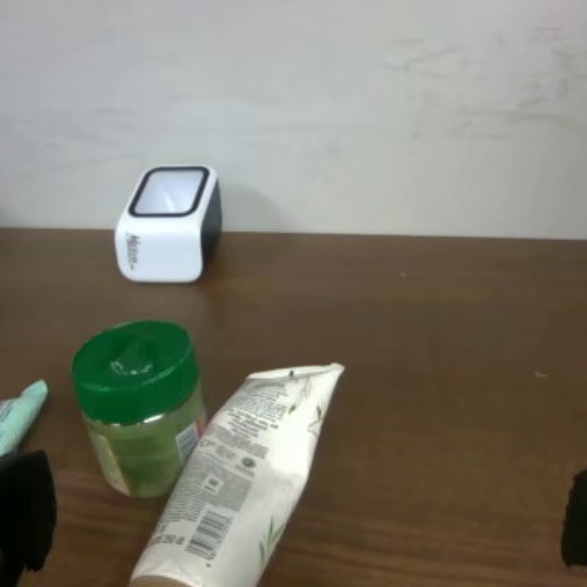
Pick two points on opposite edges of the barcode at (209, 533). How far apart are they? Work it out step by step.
True size ~ 2.0 cm
Endpoints: (199, 555), (219, 514)
Apparent size = sqrt((219 - 199)**2 + (555 - 514)**2) = 46 px
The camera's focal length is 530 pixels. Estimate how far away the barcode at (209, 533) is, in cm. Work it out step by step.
Distance = focal length * true size / apparent size = 530 * 2.0 / 46 = 23.0 cm
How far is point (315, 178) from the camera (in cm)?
60.9
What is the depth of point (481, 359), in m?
0.41
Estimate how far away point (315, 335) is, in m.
0.45
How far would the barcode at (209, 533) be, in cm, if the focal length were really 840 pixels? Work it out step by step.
Distance = focal length * true size / apparent size = 840 * 2.0 / 46 = 36.5 cm
